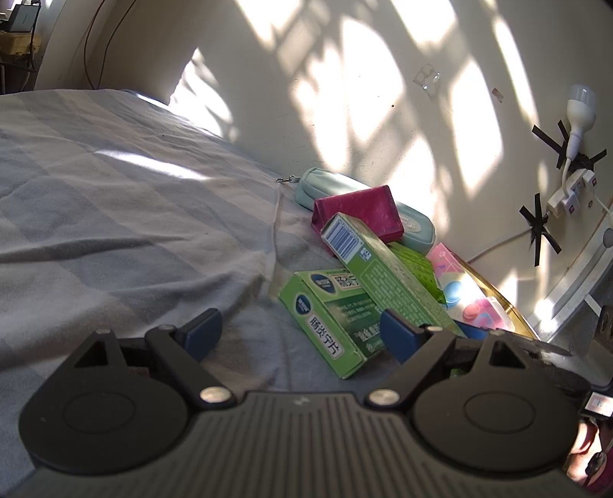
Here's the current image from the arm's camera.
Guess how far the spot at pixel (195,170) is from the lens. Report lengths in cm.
30.0 cm.
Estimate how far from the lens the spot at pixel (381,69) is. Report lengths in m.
0.413 m.
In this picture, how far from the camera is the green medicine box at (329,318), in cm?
18.0 cm.
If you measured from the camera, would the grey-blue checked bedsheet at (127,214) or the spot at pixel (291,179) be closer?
The grey-blue checked bedsheet at (127,214).
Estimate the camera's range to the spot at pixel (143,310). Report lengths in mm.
131 mm.
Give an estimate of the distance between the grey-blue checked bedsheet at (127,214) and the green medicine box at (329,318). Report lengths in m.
0.161 m.
